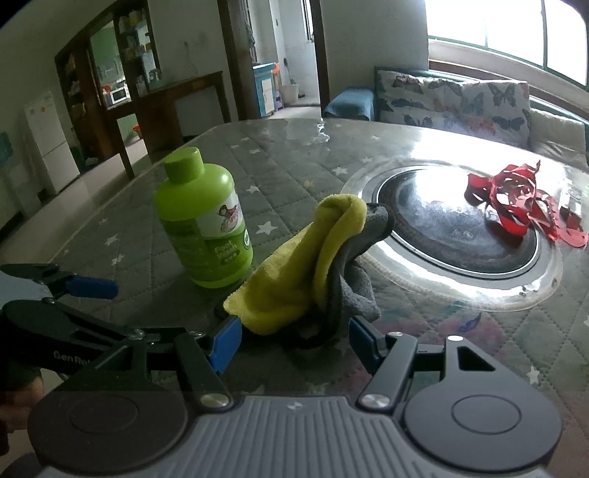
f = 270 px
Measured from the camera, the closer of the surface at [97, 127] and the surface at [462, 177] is the surface at [462, 177].
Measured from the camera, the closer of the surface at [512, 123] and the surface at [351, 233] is the surface at [351, 233].
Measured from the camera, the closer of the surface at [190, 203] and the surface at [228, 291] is the surface at [190, 203].
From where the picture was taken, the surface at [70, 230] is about 1847 millimetres away.
